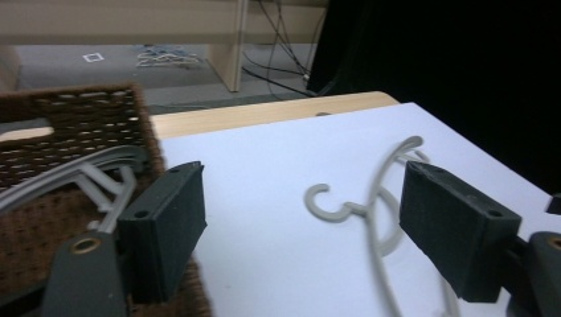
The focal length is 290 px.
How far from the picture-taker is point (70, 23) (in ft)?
4.437

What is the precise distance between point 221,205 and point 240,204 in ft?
0.078

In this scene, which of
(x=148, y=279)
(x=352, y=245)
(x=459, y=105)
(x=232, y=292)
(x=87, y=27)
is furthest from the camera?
(x=87, y=27)

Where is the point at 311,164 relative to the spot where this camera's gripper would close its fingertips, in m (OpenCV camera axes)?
(0.040, 0.001, 0.348)

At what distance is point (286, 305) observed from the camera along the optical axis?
28.7 centimetres

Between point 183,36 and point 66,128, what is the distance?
153.6cm

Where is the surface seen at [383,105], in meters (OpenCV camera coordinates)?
(0.256, -0.135, 0.717)

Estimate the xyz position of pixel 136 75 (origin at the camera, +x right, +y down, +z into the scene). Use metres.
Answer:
(-0.984, -0.570, 1.958)

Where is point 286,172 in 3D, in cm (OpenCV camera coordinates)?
(0.9, 2.0, 43.6)

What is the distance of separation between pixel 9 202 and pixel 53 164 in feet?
0.264

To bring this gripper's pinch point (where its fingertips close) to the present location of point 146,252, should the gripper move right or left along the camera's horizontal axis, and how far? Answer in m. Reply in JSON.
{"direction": "left", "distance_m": 0.041}

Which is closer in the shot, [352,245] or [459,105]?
[352,245]

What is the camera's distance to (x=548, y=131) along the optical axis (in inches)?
32.79

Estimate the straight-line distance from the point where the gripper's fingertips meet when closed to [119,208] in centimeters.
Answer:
26.6

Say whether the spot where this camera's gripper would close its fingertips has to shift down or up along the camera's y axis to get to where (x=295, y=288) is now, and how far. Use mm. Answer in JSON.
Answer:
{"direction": "down", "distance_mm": 130}

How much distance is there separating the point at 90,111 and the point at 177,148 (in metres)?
0.137

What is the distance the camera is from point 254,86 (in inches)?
82.44

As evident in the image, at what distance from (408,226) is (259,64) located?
2355 mm

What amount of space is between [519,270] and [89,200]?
14.94 inches

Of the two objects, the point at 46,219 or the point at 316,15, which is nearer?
the point at 46,219

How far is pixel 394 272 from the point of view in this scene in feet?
1.116

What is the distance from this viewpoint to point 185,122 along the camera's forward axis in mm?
527

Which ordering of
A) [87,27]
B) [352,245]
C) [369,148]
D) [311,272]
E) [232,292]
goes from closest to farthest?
[232,292] < [311,272] < [352,245] < [369,148] < [87,27]

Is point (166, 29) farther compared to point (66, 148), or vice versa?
point (166, 29)

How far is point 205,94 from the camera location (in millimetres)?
1927

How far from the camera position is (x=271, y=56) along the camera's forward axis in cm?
235.1

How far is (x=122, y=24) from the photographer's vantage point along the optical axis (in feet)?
4.781
